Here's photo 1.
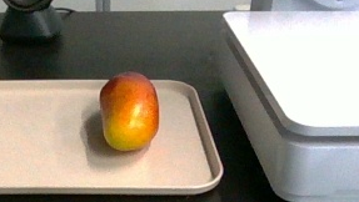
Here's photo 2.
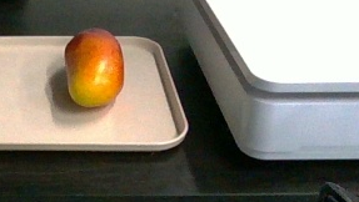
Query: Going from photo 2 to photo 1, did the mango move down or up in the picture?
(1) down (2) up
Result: 1
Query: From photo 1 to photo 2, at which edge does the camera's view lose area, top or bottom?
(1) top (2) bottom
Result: 1
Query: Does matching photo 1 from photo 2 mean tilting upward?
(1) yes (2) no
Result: 1
